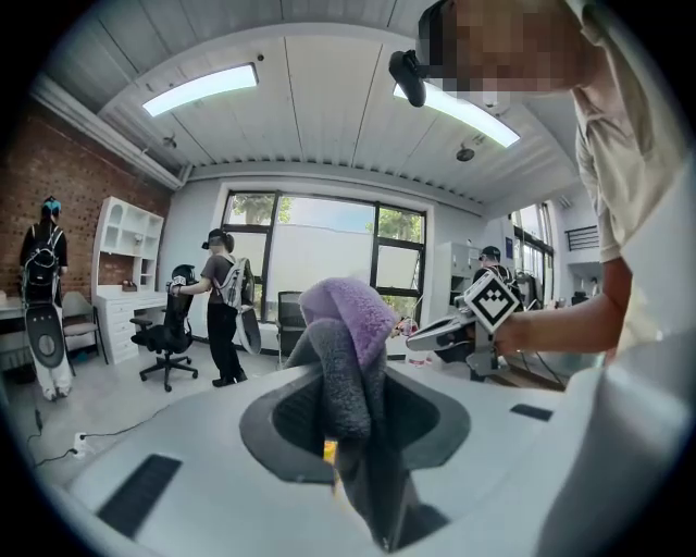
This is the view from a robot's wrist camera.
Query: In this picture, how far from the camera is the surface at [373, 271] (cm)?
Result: About 272.8cm.
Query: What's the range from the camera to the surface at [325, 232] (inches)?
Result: Its depth is about 104.5in.
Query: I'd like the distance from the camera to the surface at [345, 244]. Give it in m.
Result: Somewhere near 2.694m.
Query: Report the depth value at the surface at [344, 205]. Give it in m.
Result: 2.702m from the camera.
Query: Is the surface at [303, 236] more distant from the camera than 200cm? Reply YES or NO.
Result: YES
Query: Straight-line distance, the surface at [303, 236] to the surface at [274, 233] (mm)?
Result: 504mm or so.
